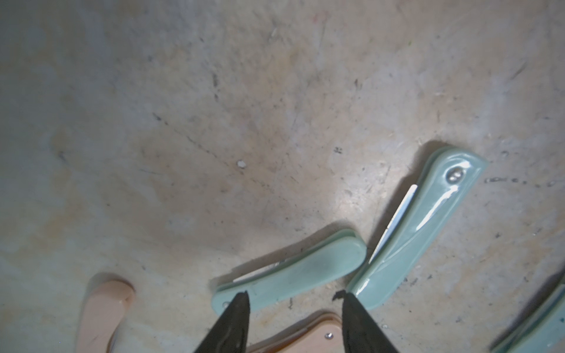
Using the gripper's own axes, the move from the fingertips to the pink knife located at [308, 336] is 1 cm to the right, 5 cm down and 1 cm forward.
The gap between the jaw tips and the teal knife located at [293, 275] is about 2 cm.
